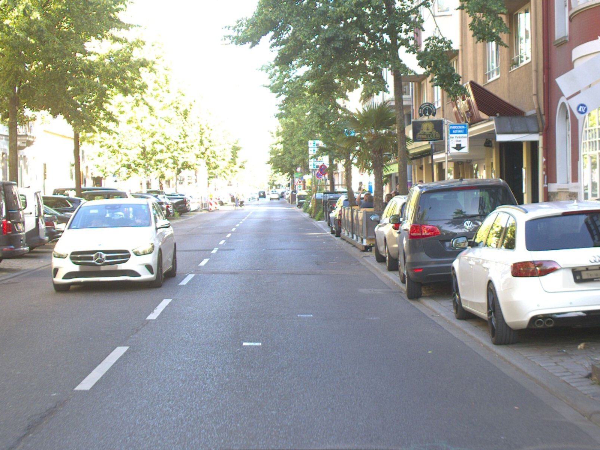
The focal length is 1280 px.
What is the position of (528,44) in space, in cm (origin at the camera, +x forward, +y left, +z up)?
(3747, -666, 524)

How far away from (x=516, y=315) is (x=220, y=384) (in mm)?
3454

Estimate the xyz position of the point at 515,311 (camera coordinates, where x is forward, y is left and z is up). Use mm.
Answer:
(12512, -2099, -833)

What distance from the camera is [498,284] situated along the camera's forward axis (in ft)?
43.3

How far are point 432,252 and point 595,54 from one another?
9792 mm

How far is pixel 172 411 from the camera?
9.17 meters

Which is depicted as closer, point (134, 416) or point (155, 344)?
point (134, 416)

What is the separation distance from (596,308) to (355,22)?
18.5m

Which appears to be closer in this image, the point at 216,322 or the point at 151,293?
the point at 216,322

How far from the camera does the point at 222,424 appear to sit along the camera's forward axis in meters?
8.64

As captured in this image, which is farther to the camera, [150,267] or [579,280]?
[150,267]

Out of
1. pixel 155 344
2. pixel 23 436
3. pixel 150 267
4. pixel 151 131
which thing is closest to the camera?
pixel 23 436

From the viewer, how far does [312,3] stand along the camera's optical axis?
107 ft

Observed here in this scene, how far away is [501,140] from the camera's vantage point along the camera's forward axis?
40.8m

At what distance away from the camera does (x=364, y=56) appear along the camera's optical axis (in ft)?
99.2

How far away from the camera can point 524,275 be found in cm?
1221

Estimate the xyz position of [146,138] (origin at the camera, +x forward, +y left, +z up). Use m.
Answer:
(78.21, 9.33, 5.25)

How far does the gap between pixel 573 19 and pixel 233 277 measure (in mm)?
12750

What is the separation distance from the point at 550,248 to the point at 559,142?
68.3 feet

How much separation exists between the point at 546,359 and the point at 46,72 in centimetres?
3220

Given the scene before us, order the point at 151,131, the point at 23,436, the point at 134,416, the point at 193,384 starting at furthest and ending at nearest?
the point at 151,131
the point at 193,384
the point at 134,416
the point at 23,436

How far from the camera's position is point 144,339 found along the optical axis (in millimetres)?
13649

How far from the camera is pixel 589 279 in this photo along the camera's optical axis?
477 inches
